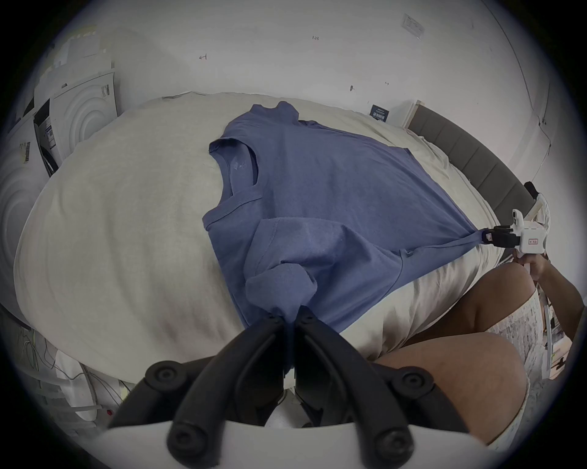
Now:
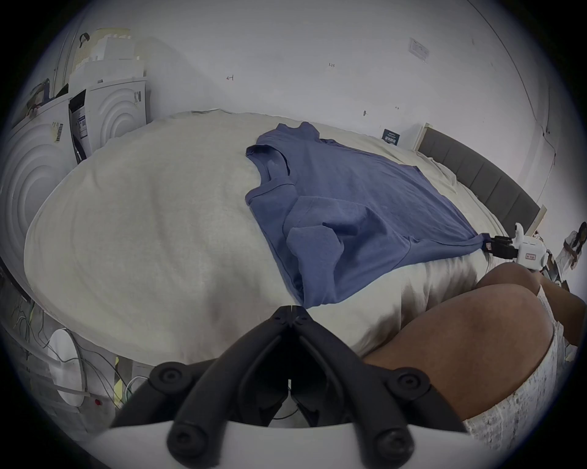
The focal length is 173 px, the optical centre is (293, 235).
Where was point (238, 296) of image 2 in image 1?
[203, 350]
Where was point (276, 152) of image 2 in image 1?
[243, 148]
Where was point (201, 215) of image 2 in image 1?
[155, 249]
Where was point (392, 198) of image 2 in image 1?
[381, 194]
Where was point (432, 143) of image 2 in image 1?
[423, 121]
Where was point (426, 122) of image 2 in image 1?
[417, 99]
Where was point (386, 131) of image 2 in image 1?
[374, 107]
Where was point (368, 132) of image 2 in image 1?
[354, 108]
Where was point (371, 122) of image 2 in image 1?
[358, 97]
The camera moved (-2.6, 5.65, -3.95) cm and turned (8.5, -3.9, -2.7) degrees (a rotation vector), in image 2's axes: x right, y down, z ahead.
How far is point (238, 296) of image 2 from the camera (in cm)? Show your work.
Match in image 1: (203, 350)
Lens distortion: too large to triangulate
Estimated depth ~ 14.2 cm
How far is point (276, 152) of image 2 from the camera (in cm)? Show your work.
Match in image 1: (243, 148)
Lens distortion: too large to triangulate
Estimated depth ~ 32.6 cm
